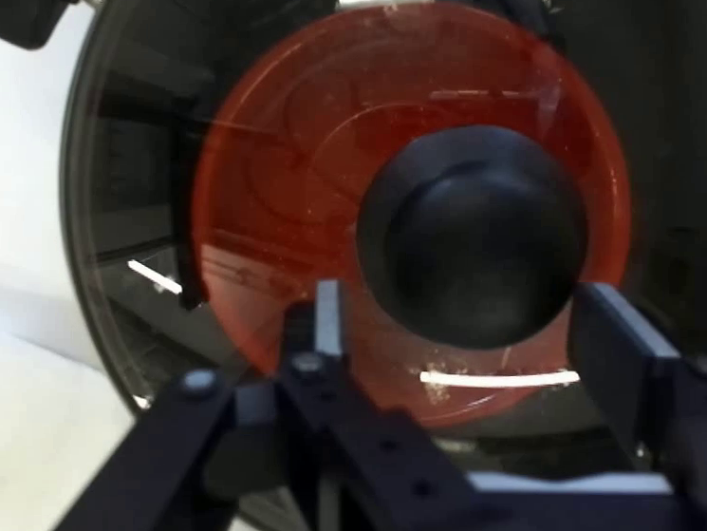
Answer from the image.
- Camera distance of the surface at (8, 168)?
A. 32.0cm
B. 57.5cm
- A. 32.0cm
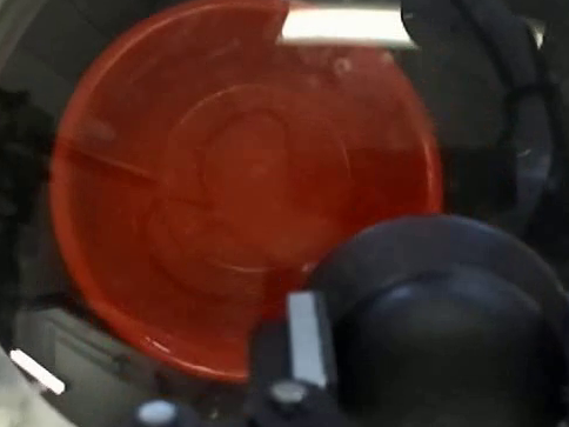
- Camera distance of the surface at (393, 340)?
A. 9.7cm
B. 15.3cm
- B. 15.3cm
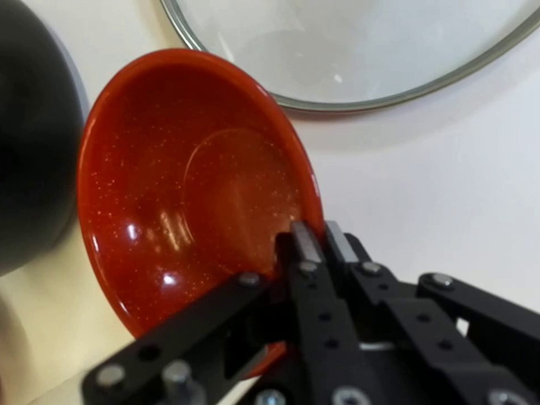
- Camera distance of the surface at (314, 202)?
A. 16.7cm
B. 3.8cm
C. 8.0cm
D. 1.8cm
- A. 16.7cm
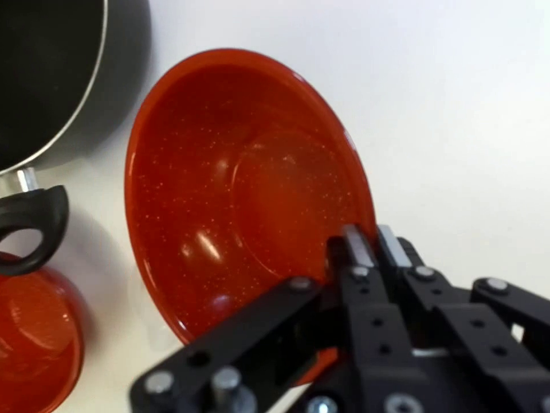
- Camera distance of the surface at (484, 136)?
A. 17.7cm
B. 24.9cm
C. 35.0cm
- C. 35.0cm
